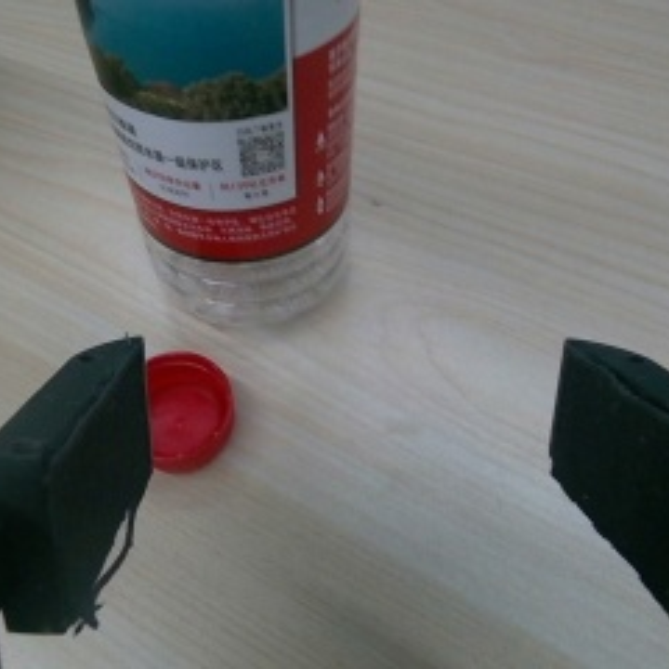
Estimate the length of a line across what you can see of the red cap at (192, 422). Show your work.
Actual size ≈ 3.3 cm
Opposite edges: (192, 352), (192, 469)
Apparent size = 469 - 352 = 117 px
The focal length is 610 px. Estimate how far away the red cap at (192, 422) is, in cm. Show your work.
Distance from the camera = focal length · actual size / apparent size = 610 · 3.3 / 117 = 17.2 cm
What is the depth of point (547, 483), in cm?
15.8
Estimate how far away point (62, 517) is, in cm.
6.6
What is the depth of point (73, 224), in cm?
21.8
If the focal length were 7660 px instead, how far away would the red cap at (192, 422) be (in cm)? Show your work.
Distance from the camera = focal length · actual size / apparent size = 7660 · 3.3 / 117 = 216.1 cm
